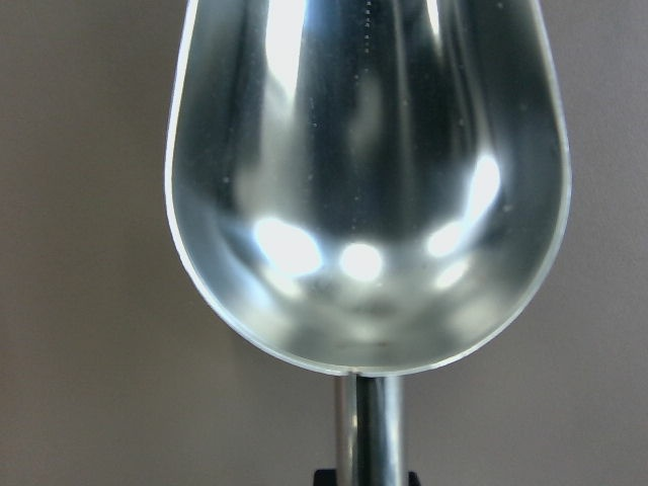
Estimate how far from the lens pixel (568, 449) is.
18.7 cm, roughly.
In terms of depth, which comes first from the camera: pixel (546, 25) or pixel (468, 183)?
pixel (468, 183)
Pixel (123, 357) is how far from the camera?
19.5 cm from the camera.
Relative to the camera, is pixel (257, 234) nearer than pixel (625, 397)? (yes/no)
Yes
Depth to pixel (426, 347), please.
Estimated at 12.0 cm.
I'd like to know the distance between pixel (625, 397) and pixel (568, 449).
It comes to 3.0 cm.
